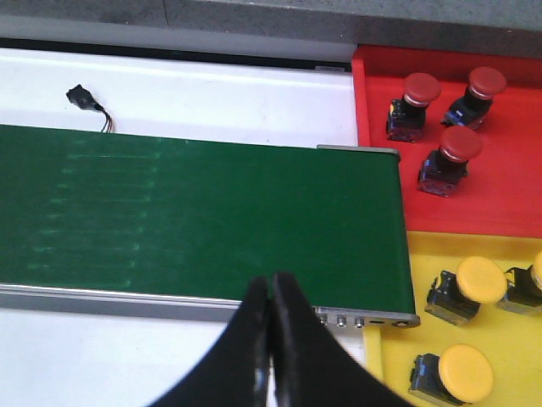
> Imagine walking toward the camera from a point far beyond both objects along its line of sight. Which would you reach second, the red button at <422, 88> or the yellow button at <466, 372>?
the yellow button
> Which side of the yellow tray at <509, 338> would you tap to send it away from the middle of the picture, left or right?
left
